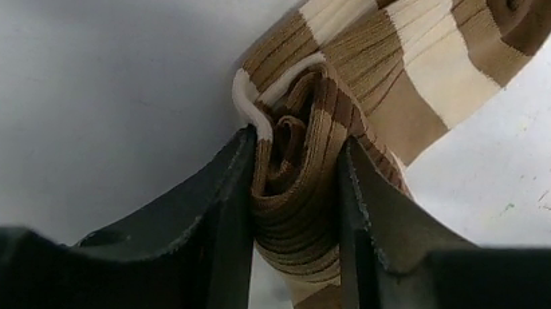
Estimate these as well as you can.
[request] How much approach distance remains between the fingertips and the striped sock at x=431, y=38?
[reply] Close to 36mm.
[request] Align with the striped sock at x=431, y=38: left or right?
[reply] Going by the photo, right.
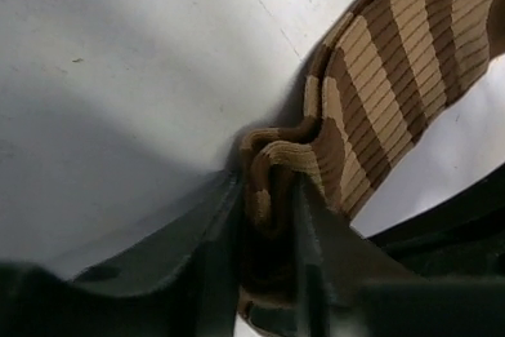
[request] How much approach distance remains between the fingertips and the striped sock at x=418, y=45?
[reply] Close to 58mm.
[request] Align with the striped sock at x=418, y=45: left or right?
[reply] Going by the photo, right.
